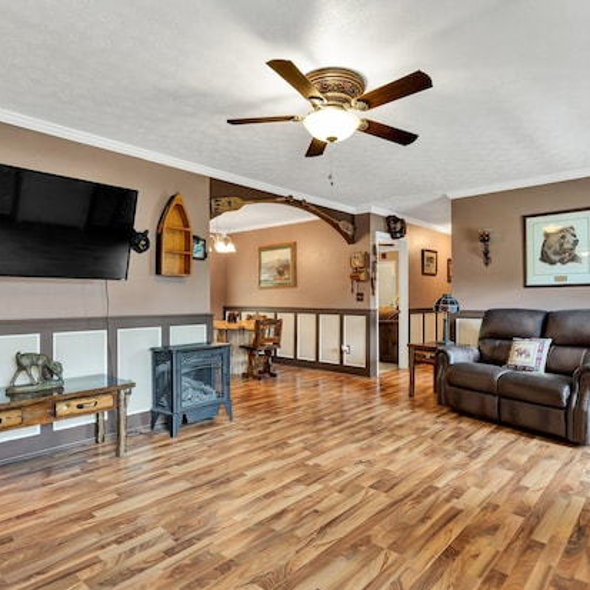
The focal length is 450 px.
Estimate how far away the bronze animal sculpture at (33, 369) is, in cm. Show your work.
Opposite edges: (10, 378), (63, 380)
Physical size ~ 38.0 cm
Size in pixels = sqrt((63 - 10)**2 + (380 - 378)**2) = 53 px
Depth = focal length * physical size / size in pixels = 450 * 38.0 / 53 = 322.6 cm
